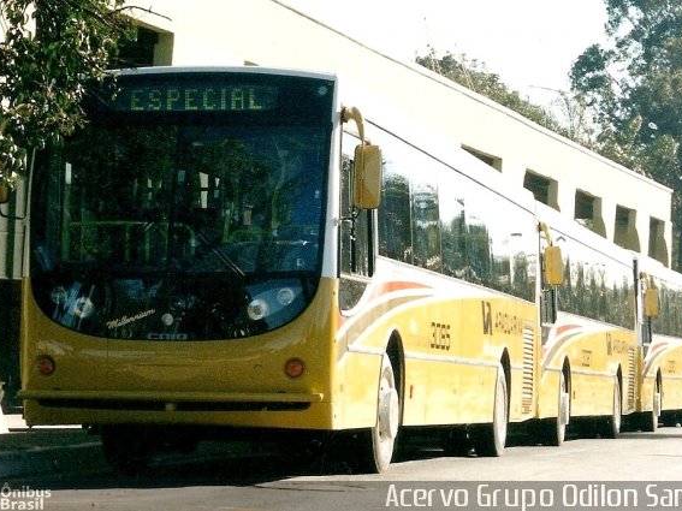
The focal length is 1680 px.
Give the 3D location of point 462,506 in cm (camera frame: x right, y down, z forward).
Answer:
(86, 177, 1186)

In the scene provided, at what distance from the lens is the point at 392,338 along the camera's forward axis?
598 inches

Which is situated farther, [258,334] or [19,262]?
[19,262]

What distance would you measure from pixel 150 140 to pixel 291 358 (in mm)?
2131

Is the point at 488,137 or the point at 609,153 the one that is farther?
the point at 609,153

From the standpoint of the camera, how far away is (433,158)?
17246mm

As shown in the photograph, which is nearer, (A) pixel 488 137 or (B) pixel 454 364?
(B) pixel 454 364

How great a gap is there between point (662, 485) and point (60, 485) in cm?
522

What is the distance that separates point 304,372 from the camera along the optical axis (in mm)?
12947

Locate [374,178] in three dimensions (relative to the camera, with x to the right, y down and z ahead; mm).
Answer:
(266, -609, 13296)

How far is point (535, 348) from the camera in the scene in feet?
75.0

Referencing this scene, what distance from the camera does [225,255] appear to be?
516 inches

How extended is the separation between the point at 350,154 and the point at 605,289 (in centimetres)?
1610

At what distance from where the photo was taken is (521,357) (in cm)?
2161

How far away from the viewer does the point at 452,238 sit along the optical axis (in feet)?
58.4

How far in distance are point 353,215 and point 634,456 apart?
26.0 feet

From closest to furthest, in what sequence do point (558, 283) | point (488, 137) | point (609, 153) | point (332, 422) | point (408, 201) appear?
point (332, 422) → point (408, 201) → point (558, 283) → point (488, 137) → point (609, 153)

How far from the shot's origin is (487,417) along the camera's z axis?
19.1 m

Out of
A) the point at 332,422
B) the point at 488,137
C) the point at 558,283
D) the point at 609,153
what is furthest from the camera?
the point at 609,153

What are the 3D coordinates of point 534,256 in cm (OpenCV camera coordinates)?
(269, 2, 2335)

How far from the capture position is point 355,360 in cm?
1367

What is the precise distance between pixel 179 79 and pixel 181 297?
183 centimetres

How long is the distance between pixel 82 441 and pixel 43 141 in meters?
4.45
